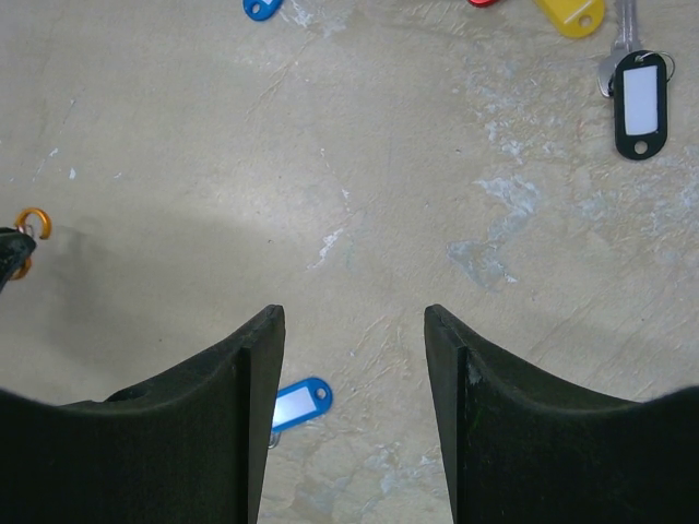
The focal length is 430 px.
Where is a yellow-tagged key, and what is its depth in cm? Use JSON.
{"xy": [576, 19], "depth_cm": 20.5}
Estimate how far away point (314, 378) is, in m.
0.25
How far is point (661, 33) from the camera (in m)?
0.20
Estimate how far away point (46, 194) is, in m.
0.29
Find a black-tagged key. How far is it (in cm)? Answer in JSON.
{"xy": [641, 71], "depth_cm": 19.4}
